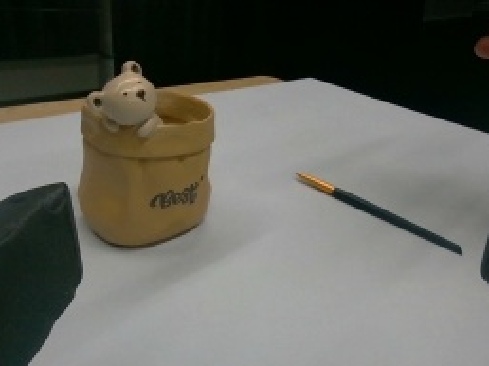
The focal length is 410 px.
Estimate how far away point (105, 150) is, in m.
0.226
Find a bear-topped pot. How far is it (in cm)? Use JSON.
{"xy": [144, 181], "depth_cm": 23.3}
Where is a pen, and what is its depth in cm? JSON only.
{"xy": [323, 186], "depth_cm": 35.5}
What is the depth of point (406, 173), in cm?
42.0
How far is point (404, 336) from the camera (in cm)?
22.0
